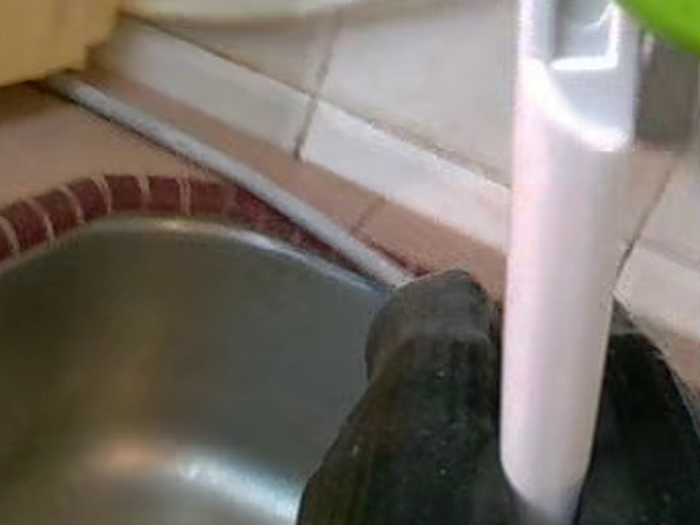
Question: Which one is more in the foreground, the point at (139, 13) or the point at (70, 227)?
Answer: The point at (70, 227)

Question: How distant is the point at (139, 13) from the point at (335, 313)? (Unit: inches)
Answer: Approx. 7.9 in

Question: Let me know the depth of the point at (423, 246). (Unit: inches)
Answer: Approx. 16.7 in

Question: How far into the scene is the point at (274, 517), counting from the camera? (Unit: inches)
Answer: Approx. 16.3 in

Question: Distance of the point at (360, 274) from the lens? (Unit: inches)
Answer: Approx. 15.0 in

